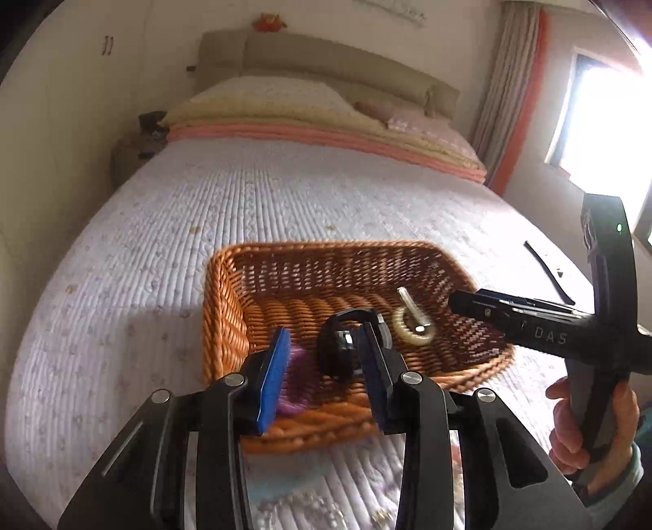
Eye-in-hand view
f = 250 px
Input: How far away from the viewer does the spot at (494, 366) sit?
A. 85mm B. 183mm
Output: B. 183mm
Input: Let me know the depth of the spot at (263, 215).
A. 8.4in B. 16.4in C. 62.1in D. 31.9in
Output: B. 16.4in
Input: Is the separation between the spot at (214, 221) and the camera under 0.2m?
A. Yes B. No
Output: B. No
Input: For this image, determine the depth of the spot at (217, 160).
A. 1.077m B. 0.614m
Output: B. 0.614m
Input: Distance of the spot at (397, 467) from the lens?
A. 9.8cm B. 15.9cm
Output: B. 15.9cm
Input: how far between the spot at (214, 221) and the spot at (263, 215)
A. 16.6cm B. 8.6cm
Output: B. 8.6cm
